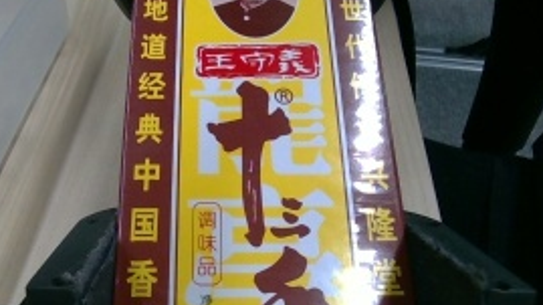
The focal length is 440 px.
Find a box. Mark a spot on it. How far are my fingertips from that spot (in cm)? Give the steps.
Where the fingertips would meet: pixel (255, 241), depth ~ 11.4 cm
Box: pixel (263, 297), depth ~ 8.5 cm
Forward = object depth - fingertip depth = 8.5 - 11.4 = -2.9 cm
Right of the fingertips ~ -0.1 cm
Down from the fingertips ~ 0.9 cm
Straight-line distance = sqrt(forward**2 + right**2 + down**2) = sqrt((-2.9)**2 + (-0.1)**2 + 0.9**2) = 3.0 cm
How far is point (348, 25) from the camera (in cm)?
10.0
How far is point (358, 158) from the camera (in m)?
0.09
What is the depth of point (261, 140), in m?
0.09
